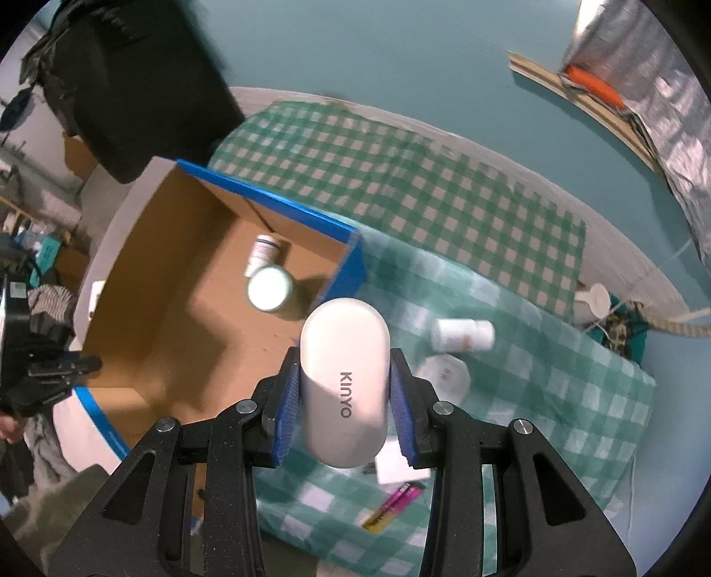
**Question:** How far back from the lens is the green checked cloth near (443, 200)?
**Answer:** 66.6 centimetres

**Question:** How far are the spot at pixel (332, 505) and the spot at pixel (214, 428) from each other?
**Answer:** 26.8 centimetres

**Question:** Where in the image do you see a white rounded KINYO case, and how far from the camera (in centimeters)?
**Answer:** (344, 376), 9.8 centimetres

